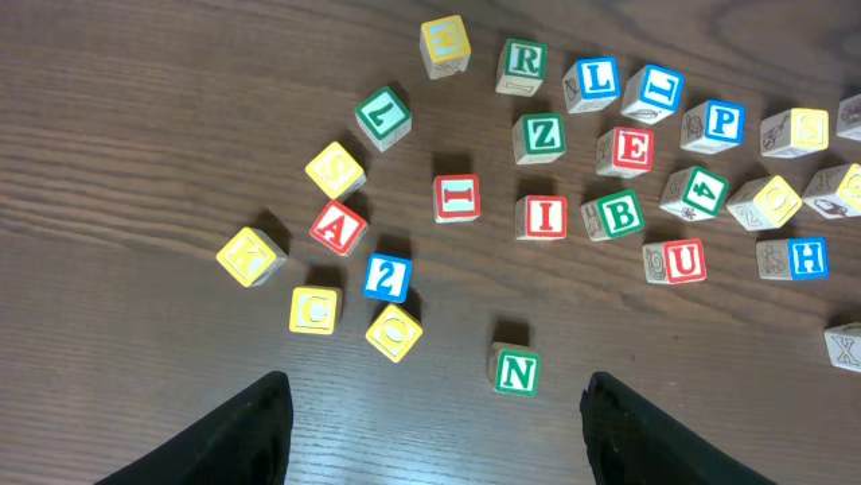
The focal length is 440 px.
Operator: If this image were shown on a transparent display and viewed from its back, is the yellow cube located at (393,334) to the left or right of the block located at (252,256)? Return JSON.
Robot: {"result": "left"}
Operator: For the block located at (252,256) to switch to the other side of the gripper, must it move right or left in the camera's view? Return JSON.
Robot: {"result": "right"}
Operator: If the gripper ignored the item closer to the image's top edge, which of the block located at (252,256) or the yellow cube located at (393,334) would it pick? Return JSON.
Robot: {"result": "the yellow cube"}
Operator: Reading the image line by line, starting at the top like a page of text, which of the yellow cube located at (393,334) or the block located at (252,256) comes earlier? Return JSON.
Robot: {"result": "the block"}
